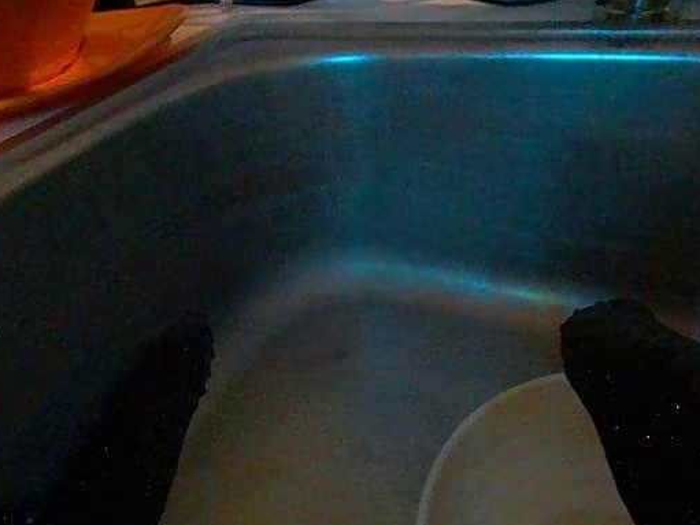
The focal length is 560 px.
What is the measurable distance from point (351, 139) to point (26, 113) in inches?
7.32

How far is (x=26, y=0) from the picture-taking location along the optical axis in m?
0.290

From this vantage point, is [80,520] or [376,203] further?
[376,203]

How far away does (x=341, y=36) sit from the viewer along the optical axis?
34.9 cm

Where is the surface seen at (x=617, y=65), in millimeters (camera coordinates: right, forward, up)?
(135, 279, 100)

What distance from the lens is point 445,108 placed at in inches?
12.71

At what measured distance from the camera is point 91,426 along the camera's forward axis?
6.5 cm

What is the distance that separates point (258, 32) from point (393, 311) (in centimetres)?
21.2

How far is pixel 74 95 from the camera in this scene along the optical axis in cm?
31.7

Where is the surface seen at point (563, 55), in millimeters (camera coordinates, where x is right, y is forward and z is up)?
(112, 289, 108)

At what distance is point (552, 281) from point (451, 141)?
11.1cm

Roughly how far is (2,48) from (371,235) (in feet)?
0.792

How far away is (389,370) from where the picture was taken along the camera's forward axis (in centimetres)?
34.4

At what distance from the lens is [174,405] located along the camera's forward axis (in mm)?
85

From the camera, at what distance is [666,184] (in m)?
0.292

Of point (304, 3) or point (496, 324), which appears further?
point (304, 3)

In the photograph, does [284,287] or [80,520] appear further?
[284,287]
